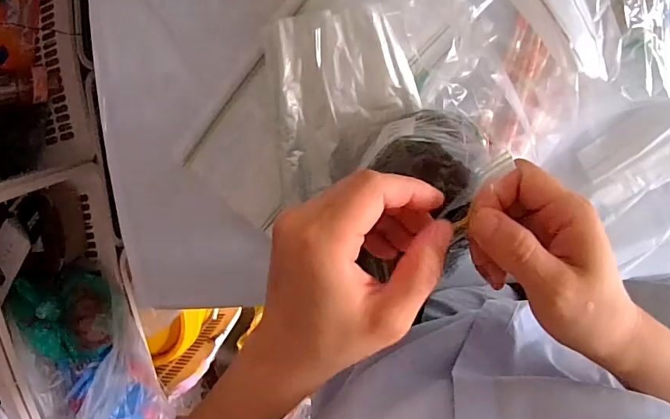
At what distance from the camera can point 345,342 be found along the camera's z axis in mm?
225

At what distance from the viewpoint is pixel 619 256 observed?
0.39 meters

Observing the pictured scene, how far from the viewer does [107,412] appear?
2.383ft

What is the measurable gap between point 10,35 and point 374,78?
0.71 m

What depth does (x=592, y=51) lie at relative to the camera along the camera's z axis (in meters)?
0.26

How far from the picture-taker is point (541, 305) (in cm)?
21.3

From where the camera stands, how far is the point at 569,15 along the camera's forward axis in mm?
243

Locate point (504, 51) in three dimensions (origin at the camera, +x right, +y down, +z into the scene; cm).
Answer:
(14.0, -13.4, 36.5)

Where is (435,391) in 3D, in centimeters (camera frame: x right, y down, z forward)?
(5.6, 10.1, 24.9)

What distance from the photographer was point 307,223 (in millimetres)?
220

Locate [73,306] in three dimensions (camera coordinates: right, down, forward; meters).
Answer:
(-0.475, 0.168, 0.757)

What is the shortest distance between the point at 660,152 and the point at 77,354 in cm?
93.8

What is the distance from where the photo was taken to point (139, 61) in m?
0.42

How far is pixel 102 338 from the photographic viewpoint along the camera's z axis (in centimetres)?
76.2
